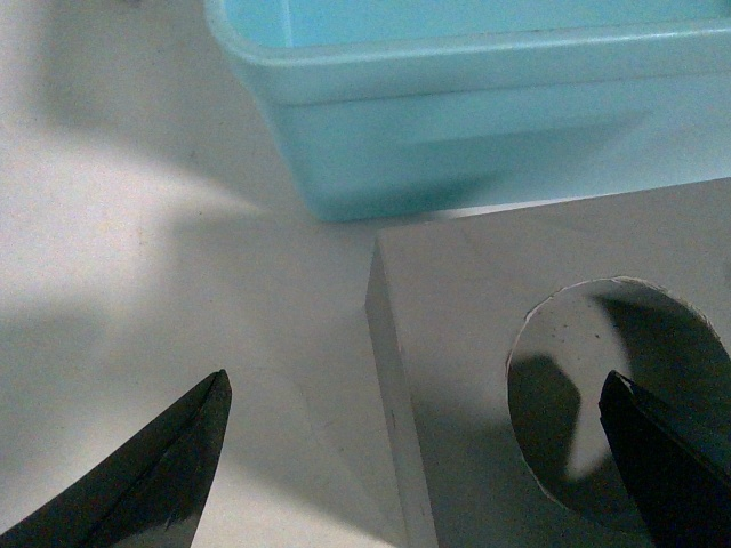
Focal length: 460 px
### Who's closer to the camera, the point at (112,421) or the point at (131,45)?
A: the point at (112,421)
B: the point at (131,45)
A: the point at (112,421)

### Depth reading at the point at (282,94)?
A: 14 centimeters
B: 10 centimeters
B: 10 centimeters

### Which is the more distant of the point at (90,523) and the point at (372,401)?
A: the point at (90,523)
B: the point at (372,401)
B: the point at (372,401)

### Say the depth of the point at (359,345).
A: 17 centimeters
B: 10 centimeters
A: 17 centimeters

